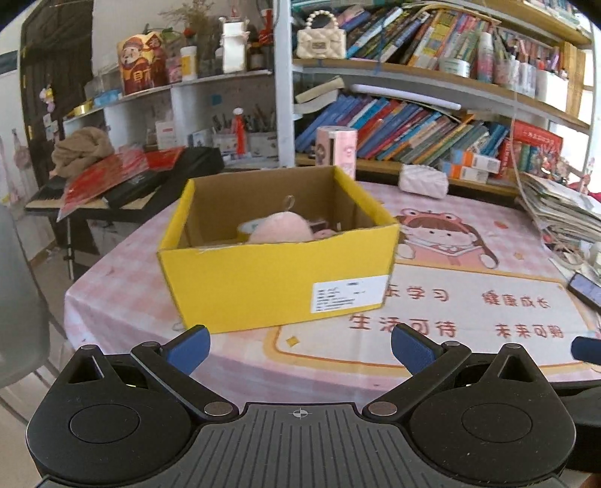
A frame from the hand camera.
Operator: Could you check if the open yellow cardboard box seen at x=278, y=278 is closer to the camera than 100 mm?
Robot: No.
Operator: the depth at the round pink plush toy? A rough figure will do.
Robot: 303 mm from the camera.
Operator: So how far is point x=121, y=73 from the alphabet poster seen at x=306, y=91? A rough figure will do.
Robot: I don't see the alphabet poster anywhere in the frame.
